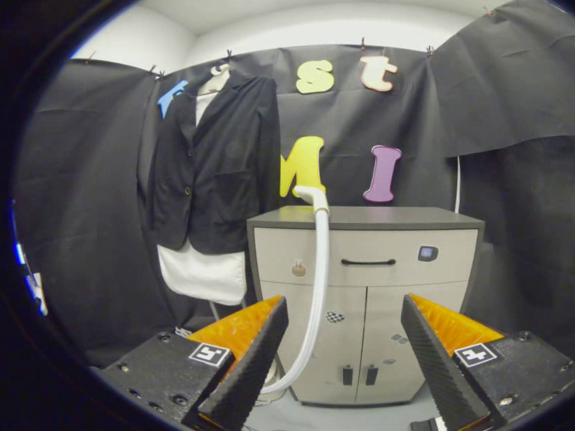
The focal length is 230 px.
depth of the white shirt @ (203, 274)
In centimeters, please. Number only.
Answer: 61.6
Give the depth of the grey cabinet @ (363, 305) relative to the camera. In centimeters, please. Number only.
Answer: 47.1
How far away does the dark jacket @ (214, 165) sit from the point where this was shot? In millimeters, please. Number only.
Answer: 598
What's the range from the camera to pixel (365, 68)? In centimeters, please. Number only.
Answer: 87.3
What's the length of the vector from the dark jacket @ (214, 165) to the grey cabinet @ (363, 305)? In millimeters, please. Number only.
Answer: 556
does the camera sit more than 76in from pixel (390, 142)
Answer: No
